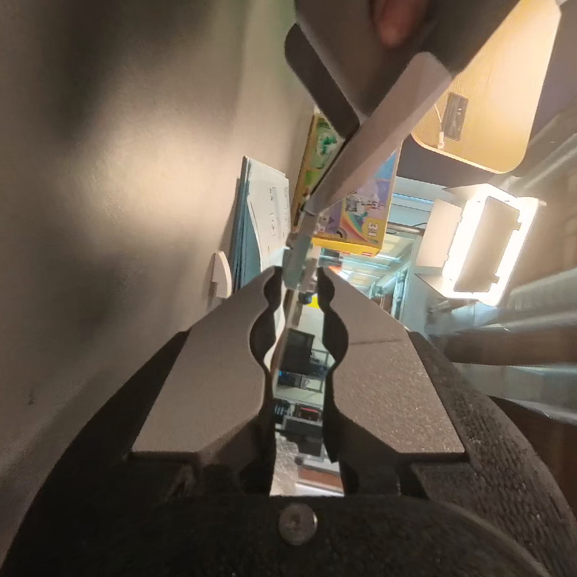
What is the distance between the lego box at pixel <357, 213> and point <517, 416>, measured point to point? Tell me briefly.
Measured point to point, the lego box at pixel <357, 213> and point <517, 416> are 4.22 m apart.
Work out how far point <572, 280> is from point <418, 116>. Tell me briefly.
The real-world distance between point <572, 280> and point <418, 116> is approximately 3.05 m.
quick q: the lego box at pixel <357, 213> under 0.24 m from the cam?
No.
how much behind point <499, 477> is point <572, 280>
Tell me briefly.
How much farther point <572, 280> is than point <499, 477> from the camera: 2.29 m.
